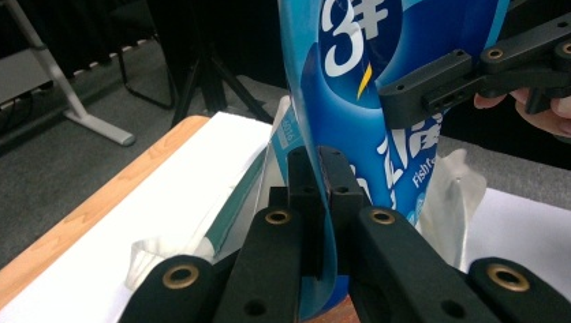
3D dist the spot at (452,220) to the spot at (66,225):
16.3 inches
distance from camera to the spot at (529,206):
12.9 inches
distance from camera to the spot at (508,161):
46.3 inches
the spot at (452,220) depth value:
8.3 inches
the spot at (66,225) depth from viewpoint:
14.0 inches
